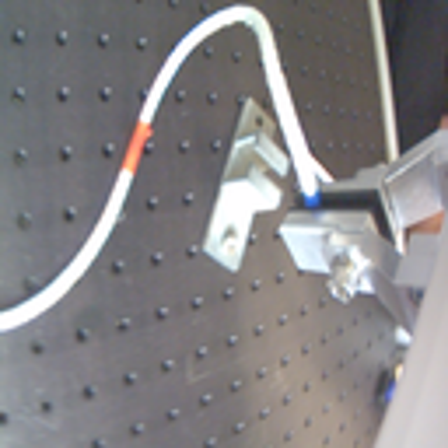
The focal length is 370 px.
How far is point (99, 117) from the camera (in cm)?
19.6
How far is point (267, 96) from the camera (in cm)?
27.3
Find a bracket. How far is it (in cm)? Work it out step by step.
Position in the image: (246, 176)
Edge pixels: (221, 179), (281, 197)
Apparent size = sqrt((281 - 221)^2 + (197 - 179)^2) = 63 px
Actual size ≈ 4.0 cm
Depth = focal length * actual size / apparent size = 370 * 4.0 / 63 = 23.5 cm
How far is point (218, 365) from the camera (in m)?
0.240
